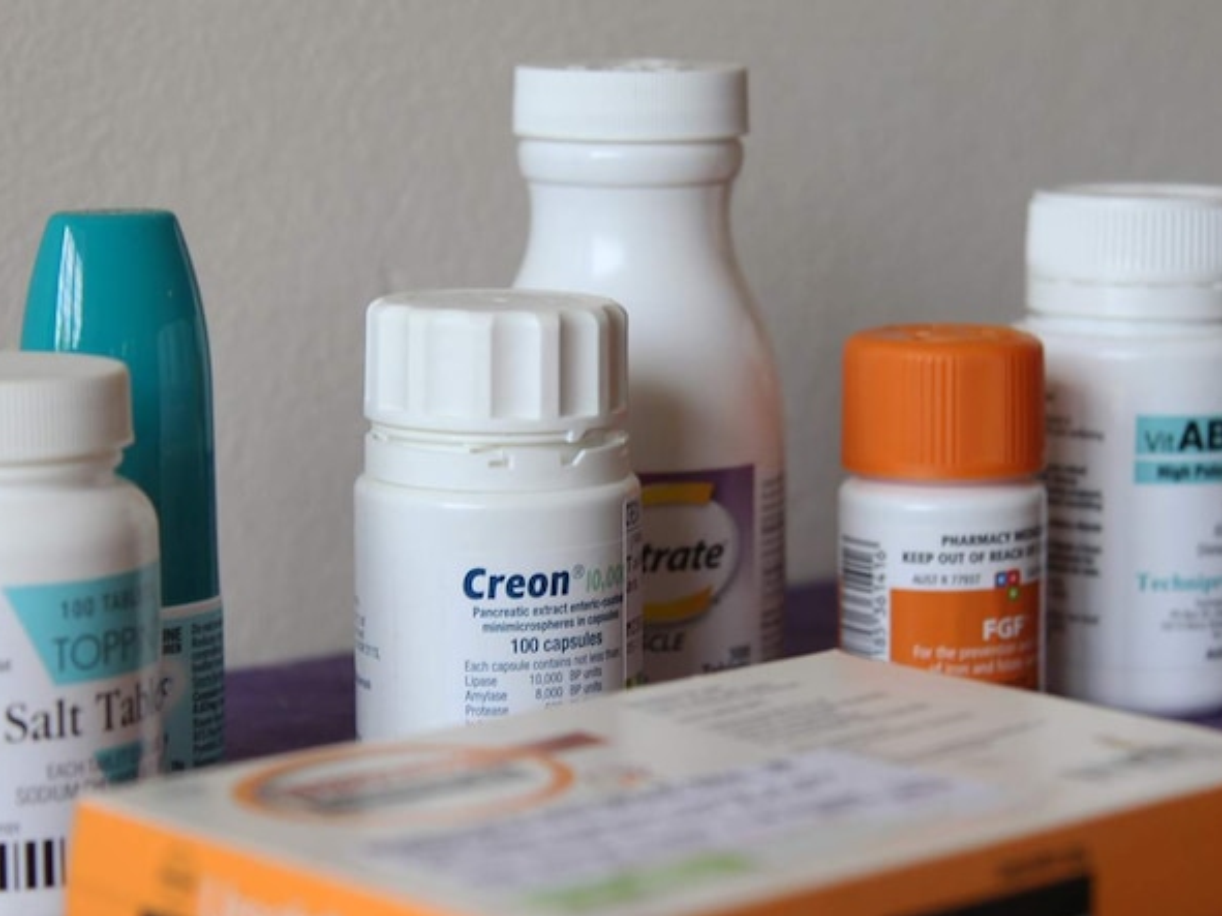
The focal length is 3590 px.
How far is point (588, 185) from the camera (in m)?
0.706
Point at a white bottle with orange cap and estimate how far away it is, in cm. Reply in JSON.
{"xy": [945, 503], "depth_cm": 69.3}
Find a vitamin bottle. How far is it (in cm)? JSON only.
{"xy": [683, 333], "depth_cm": 70.8}
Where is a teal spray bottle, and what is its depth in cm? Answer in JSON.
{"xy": [170, 420], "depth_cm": 65.1}
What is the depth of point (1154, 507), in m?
0.735
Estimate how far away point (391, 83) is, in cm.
78.6
